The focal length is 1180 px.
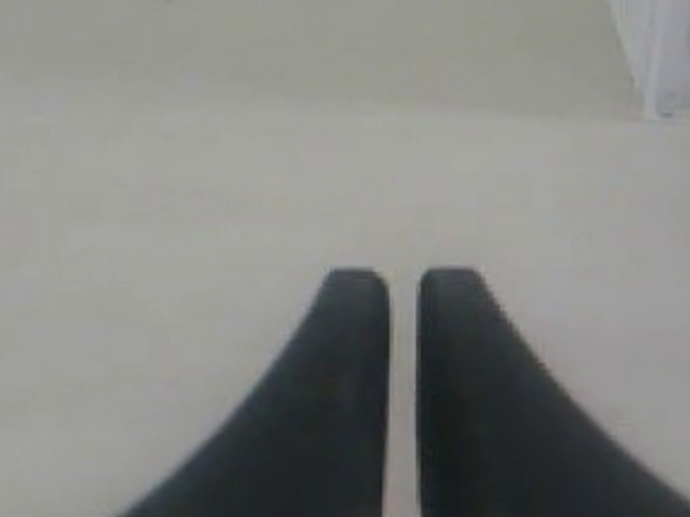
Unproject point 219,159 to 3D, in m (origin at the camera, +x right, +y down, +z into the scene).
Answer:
(-0.046, -0.037, 0.441)

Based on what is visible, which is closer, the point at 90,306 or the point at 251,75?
the point at 90,306

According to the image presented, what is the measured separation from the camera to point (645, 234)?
1.327 feet

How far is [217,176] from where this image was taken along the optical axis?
0.43 metres

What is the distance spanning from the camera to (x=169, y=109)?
0.47 meters

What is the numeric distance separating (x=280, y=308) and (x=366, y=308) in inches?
10.96

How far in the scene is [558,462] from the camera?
0.263ft

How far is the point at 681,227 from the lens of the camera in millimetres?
407

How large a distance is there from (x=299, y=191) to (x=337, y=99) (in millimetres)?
61

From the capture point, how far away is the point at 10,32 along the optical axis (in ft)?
1.68

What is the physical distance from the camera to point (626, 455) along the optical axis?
33.5 centimetres

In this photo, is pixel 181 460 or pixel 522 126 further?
pixel 522 126

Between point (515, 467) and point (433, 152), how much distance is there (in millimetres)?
367

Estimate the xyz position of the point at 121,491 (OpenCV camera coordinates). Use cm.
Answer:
(-5.9, 6.0, 33.2)

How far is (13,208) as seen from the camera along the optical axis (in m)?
0.42

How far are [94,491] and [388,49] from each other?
23.9cm

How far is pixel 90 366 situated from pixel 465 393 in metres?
0.29

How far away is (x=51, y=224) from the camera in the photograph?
41.5cm

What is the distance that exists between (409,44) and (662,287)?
17.2 centimetres

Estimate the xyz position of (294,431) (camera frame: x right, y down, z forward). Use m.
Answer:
(-0.003, 0.012, 0.084)
